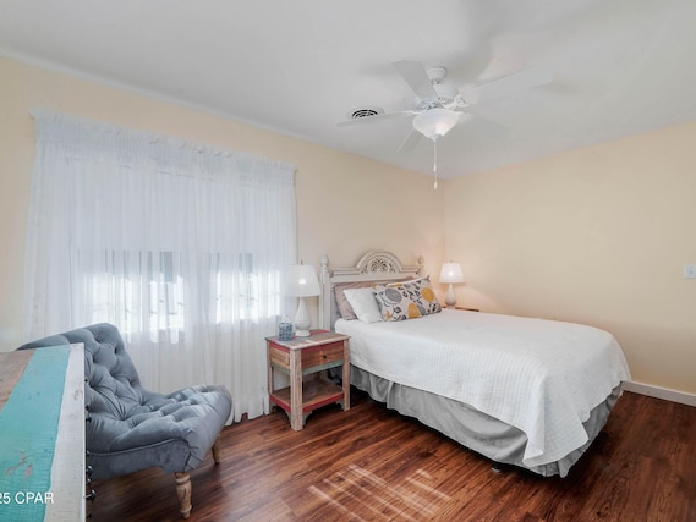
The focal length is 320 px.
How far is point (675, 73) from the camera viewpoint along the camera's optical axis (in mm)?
1986

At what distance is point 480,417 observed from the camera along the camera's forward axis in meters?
1.99

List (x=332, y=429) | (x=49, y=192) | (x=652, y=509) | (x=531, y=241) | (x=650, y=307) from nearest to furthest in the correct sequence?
(x=652, y=509) → (x=49, y=192) → (x=332, y=429) → (x=650, y=307) → (x=531, y=241)

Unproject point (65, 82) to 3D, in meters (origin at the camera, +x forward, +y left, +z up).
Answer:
(2.08, 1.78, 1.12)

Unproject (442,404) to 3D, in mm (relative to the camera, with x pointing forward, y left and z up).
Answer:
(2215, -659, -996)

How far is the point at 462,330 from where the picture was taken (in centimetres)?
250

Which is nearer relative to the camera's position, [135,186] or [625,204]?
[135,186]

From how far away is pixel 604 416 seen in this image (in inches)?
85.7

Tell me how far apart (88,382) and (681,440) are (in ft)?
12.1

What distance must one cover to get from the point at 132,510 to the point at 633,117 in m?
4.34

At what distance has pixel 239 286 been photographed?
2.67 metres

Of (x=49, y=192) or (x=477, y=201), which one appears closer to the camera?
(x=49, y=192)

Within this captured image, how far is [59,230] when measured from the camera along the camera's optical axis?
201 cm

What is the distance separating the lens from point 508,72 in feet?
6.57

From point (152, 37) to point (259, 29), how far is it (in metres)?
0.60

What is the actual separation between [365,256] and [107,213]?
2.26m

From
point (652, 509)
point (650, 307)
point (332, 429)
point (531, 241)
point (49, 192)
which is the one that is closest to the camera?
point (652, 509)

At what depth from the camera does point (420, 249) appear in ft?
13.9

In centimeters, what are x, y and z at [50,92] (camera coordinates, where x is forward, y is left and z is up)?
(204, 183, 104)

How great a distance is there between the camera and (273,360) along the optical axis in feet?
8.94

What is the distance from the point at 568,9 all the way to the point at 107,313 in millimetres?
3116

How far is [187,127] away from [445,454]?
2.99m

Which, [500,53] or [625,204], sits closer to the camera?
[500,53]
